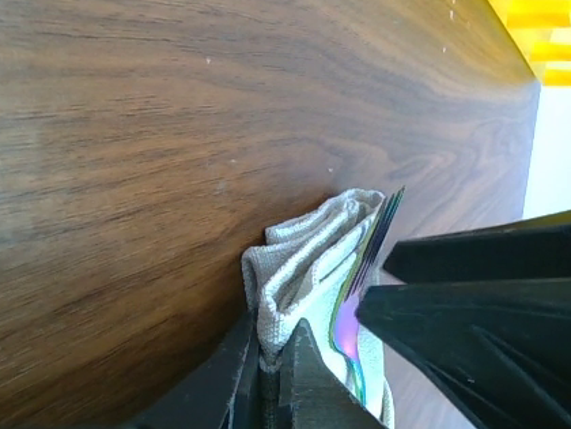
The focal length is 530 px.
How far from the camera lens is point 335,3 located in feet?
0.559

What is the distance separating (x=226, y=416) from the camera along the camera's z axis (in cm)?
8.5

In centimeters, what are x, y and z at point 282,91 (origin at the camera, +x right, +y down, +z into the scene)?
(-0.1, -3.4, 15.1)

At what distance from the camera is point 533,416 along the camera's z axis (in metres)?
0.148

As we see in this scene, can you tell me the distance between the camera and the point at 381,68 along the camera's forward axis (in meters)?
0.210

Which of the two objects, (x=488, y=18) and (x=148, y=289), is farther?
(x=488, y=18)

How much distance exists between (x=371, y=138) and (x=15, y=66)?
0.484 feet

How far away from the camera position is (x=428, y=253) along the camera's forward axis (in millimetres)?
188

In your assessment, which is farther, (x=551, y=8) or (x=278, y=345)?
(x=551, y=8)

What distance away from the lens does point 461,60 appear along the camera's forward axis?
0.307 meters

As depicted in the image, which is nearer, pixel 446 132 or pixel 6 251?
pixel 6 251

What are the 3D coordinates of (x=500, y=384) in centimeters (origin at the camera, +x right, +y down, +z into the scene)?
(6.3, 5.0, 15.0)

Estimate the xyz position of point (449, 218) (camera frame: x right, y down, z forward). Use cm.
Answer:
(10.5, 0.3, 33.7)

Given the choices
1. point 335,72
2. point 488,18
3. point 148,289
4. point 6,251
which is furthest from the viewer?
point 488,18

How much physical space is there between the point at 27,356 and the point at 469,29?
0.302 meters

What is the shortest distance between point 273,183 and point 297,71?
3.3cm

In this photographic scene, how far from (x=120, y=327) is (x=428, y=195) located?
0.214 meters

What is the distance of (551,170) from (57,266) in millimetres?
730

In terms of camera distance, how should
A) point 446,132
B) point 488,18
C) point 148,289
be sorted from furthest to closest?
point 488,18 → point 446,132 → point 148,289

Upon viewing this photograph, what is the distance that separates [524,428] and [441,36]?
0.636ft

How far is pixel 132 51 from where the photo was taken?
0.343 ft

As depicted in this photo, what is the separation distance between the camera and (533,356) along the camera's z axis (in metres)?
0.141

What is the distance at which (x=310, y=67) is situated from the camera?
163mm
